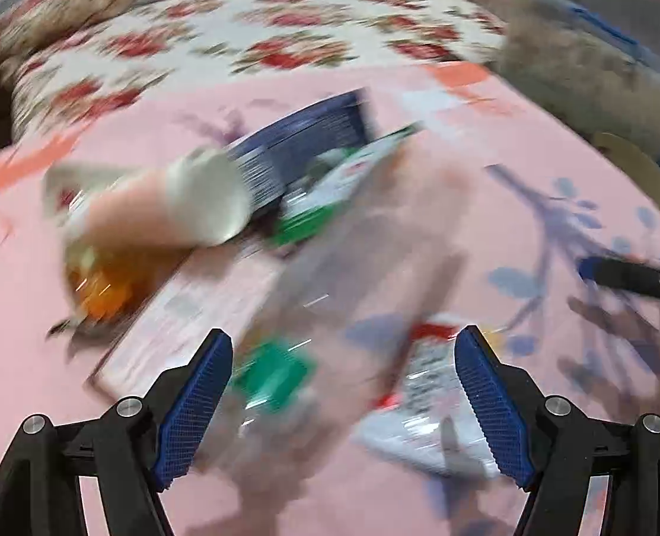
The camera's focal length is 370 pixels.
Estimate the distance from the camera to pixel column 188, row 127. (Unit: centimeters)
I'd estimate 31.6 centimetres.
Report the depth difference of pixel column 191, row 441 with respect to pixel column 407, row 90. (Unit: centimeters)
That's about -33.6 centimetres.
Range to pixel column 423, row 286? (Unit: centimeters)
It's about 22.6 centimetres away.
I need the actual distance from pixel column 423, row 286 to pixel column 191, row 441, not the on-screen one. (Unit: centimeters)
Roughly 17.7 centimetres.
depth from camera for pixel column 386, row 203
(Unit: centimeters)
Around 27.1 centimetres.
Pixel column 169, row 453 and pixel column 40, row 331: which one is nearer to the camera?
Pixel column 169, row 453, it seems.
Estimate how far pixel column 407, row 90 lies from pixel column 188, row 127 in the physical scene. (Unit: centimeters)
About 27.2 centimetres, straight-line.
